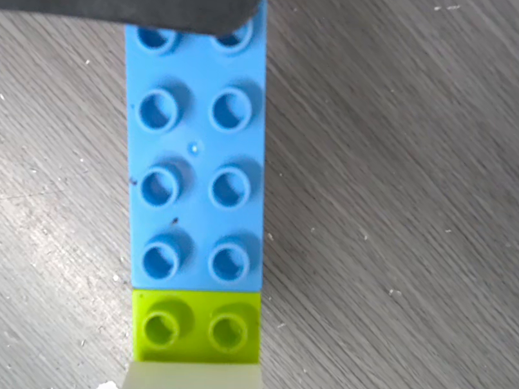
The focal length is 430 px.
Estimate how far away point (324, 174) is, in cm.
17.2
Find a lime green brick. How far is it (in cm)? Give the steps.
Location: (203, 328)
Endpoints: (134, 325), (259, 328)
Size in pixels = √((259 − 134)² + (328 − 325)²) = 125 px
Actual size ≈ 2.8 cm
Distance from the camera = focal length × actual size ÷ size in pixels = 430 × 2.8 ÷ 125 = 9.6 cm
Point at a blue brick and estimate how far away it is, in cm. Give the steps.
Location: (195, 78)
Endpoints: (129, 146), (264, 146)
Size in pixels = 264 − 129 = 135 px
Actual size ≈ 2.9 cm
Distance from the camera = focal length × actual size ÷ size in pixels = 430 × 2.9 ÷ 135 = 9.2 cm
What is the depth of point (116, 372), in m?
0.192
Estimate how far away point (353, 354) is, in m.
0.181
